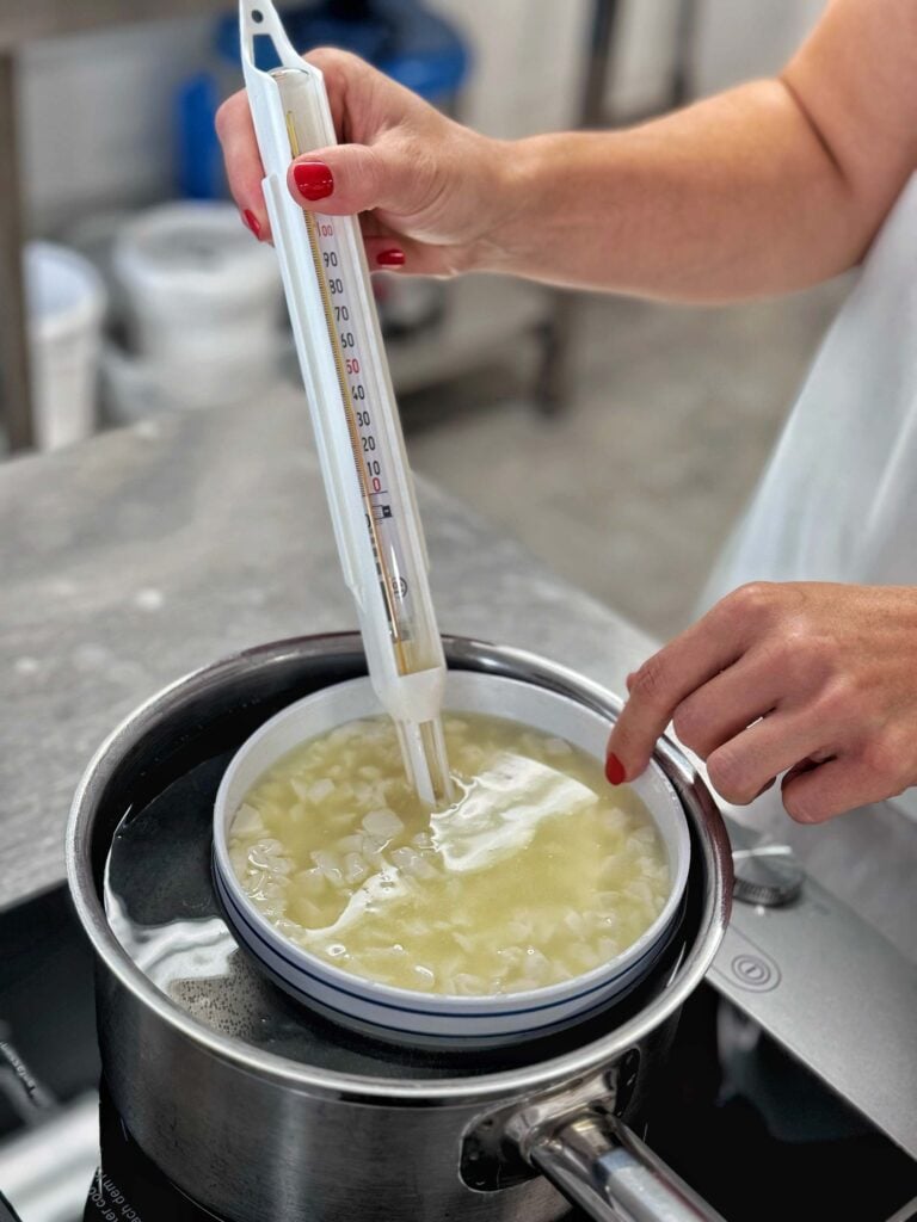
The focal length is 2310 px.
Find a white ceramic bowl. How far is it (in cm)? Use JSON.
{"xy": [405, 1001], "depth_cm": 67.3}
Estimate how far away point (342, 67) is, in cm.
84.7
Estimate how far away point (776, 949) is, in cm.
83.0
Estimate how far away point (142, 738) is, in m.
0.753
